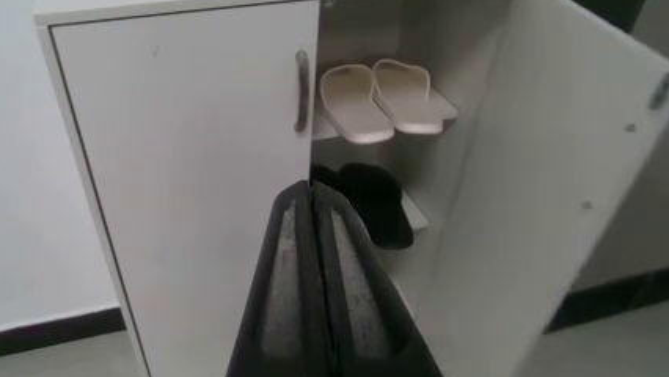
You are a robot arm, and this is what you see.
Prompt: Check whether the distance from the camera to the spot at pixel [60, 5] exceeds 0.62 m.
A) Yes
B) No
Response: B

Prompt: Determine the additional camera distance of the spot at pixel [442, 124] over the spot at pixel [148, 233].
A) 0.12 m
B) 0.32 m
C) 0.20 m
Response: A

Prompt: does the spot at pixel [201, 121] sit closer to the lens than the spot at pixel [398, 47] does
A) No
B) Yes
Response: B

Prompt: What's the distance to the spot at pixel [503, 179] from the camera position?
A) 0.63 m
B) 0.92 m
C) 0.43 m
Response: A

